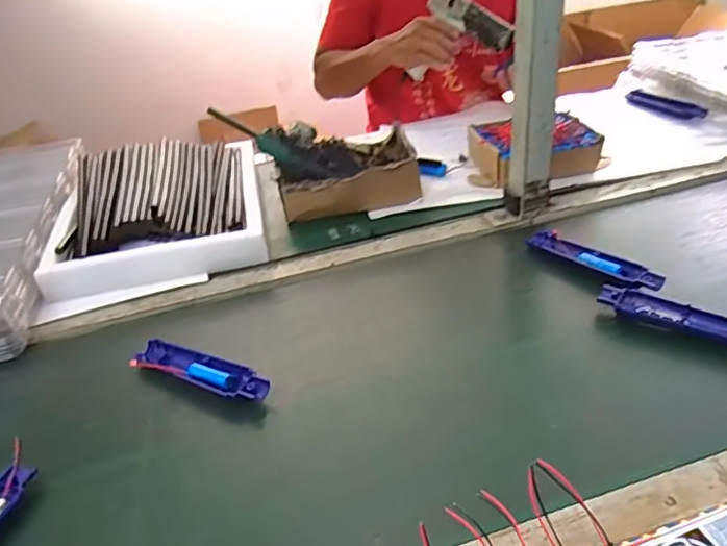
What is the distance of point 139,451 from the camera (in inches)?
21.43

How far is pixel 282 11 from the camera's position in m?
2.403

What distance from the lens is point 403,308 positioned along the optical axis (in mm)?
675

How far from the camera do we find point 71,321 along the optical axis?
28.00 inches

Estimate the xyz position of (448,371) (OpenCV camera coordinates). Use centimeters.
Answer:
(8.7, 10.1, 60.7)

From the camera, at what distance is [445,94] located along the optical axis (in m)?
1.277

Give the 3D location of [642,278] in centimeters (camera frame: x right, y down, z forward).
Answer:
(31.3, 0.6, 66.5)

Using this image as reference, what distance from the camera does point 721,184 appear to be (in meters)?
0.868

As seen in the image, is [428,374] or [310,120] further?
[310,120]

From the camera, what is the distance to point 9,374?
27.63 inches

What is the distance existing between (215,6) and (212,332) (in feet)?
7.127

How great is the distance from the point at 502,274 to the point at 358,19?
765 millimetres

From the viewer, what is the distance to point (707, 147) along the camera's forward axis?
3.122 feet

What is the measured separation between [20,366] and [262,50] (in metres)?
2.075

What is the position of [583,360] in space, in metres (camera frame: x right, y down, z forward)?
(0.231, 0.091, 0.621)

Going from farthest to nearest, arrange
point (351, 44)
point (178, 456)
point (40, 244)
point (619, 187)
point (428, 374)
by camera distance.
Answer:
point (351, 44), point (619, 187), point (40, 244), point (428, 374), point (178, 456)

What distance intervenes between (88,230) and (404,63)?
0.643 meters

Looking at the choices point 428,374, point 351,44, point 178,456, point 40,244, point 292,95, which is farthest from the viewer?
point 292,95

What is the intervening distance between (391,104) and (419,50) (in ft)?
0.685

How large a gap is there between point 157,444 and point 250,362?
13.3 cm

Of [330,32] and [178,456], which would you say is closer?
[178,456]

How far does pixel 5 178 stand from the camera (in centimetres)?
103.8

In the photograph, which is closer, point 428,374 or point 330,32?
point 428,374
